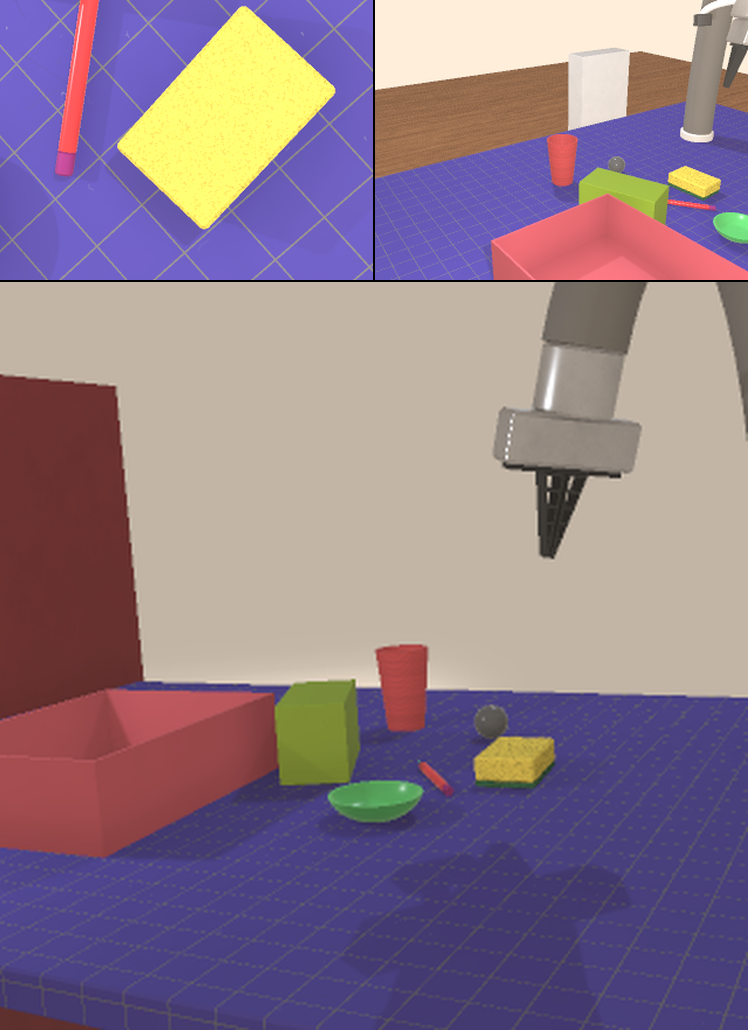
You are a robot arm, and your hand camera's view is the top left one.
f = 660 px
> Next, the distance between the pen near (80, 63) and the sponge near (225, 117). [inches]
I get 3.4 in.
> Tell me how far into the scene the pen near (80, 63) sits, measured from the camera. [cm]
Depth: 34.3 cm.
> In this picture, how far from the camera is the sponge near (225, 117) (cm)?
Estimated at 30.9 cm.
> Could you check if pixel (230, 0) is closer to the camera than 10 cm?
no
